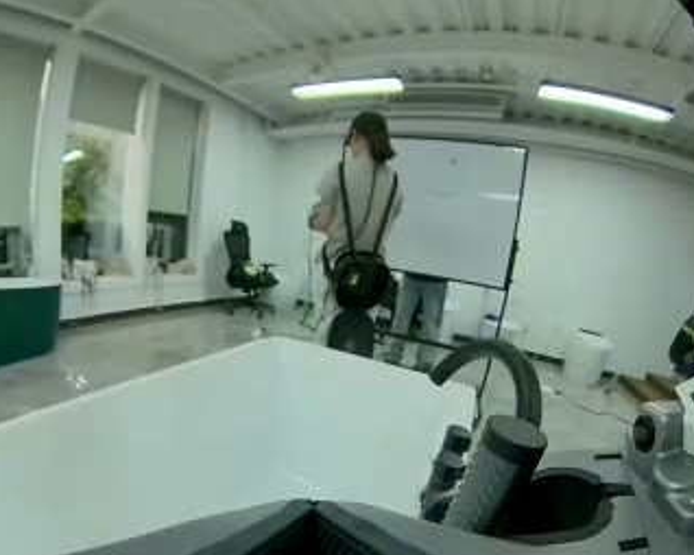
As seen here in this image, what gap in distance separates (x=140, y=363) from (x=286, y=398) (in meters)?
1.616

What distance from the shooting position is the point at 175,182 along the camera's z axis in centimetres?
355.6

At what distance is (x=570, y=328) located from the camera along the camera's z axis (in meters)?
3.530

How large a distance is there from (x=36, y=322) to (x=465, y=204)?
2940 millimetres

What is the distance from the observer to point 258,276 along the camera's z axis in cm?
395.4

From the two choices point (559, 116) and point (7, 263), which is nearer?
point (7, 263)

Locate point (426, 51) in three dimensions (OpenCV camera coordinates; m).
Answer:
(0.695, -1.923, 2.614)

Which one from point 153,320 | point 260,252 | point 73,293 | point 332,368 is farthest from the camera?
point 260,252

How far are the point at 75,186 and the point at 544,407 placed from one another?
4.453 meters

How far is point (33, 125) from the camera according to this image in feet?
6.616

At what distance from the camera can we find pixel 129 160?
297.8 centimetres

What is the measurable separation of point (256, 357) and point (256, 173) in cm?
413.1

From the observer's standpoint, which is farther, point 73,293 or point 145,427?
point 73,293

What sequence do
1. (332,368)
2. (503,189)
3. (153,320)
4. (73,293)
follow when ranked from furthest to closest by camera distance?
(153,320)
(73,293)
(503,189)
(332,368)

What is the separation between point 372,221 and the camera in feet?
5.086

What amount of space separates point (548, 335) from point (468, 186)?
8.440 feet

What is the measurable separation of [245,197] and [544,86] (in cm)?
365.6

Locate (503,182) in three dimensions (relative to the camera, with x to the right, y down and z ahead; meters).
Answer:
(0.949, -0.596, 1.970)

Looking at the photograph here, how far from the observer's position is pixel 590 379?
296.1cm

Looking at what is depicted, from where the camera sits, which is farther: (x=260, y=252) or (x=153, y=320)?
(x=260, y=252)

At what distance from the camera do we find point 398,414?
0.925 metres

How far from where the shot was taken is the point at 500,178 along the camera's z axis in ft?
6.465

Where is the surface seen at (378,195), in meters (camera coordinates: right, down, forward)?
(0.147, -0.379, 1.542)
